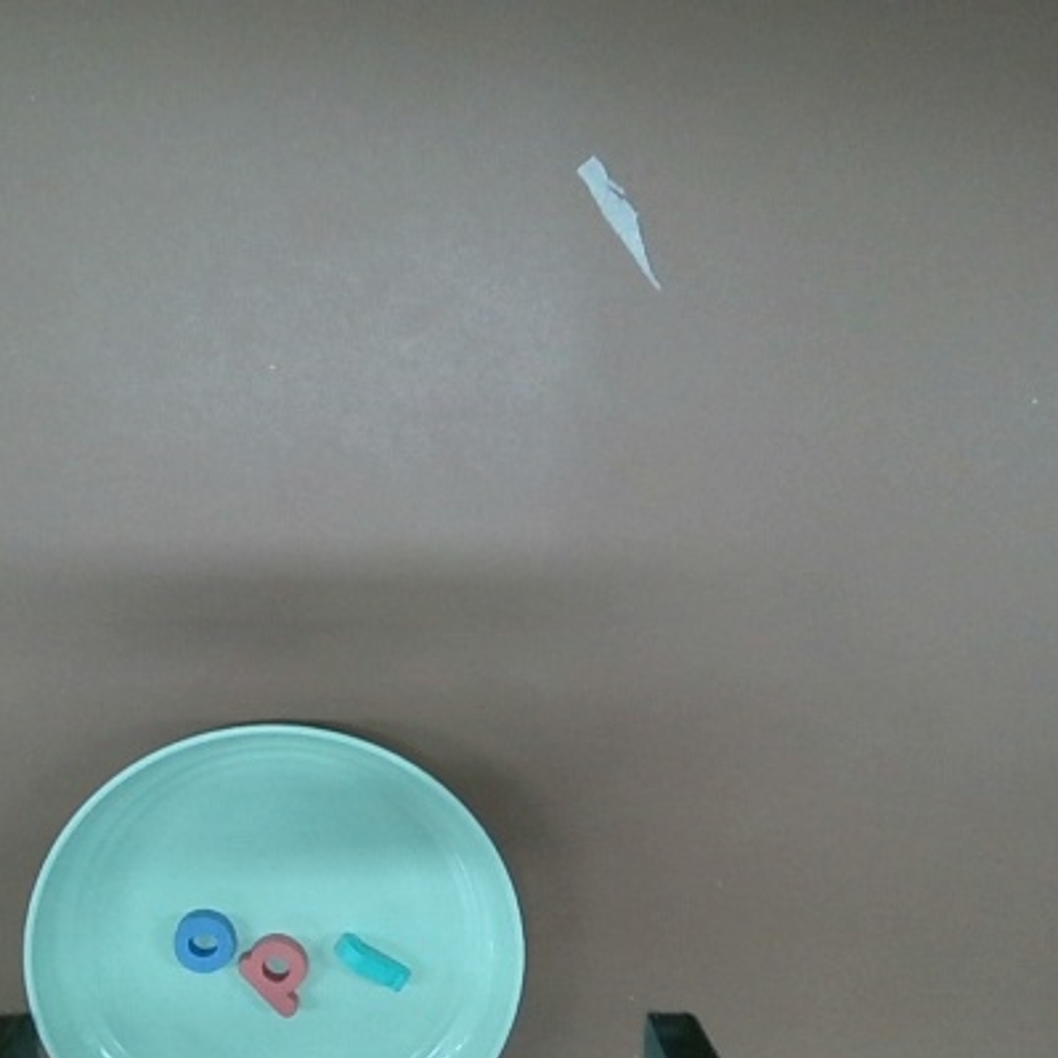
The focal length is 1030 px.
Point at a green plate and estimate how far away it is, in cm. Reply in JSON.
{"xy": [303, 833], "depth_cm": 42.0}
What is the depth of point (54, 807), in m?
0.417
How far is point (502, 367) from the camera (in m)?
0.395
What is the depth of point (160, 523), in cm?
39.9
